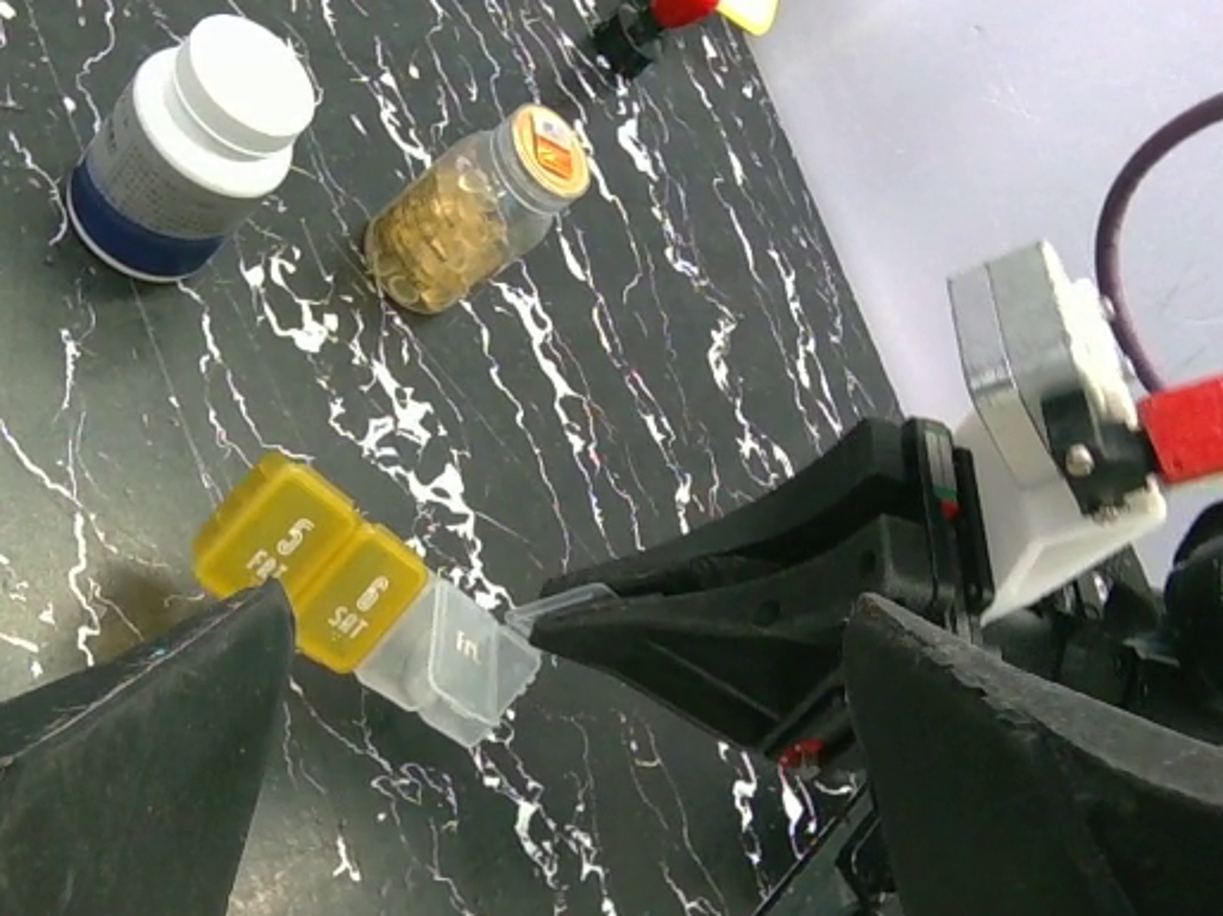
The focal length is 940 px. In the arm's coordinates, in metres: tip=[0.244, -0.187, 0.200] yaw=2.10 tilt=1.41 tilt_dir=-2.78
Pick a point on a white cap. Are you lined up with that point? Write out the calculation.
White cap: pixel (243, 79)
Going straight down, the gripper lands at: (109, 757)
Gap right in the picture ≈ -0.036 m (measured parallel to the ground, though from here the point appears right of the landing spot)
Gap up in the picture ≈ 0.175 m
Picture right, in the arm's axes = (cos(yaw), sin(yaw)) = (cos(2.10), sin(2.10)) = (-0.505, 0.863)
Picture up, in the arm's axes = (-sin(yaw), cos(yaw)) = (-0.863, -0.505)
Move = gap right × picture right + gap up × picture up = -0.036 × (-0.505, 0.863) + 0.175 × (-0.863, -0.505) = (-0.133, -0.119) m
New position = tip + move = (0.244, -0.187) + (-0.133, -0.119) = (0.111, -0.306) m
Distance to move = √((-0.133)² + (-0.119)²) = 0.178 m
Lined up (within 0.02 m)? 0.178 ≥ 0.02, so no
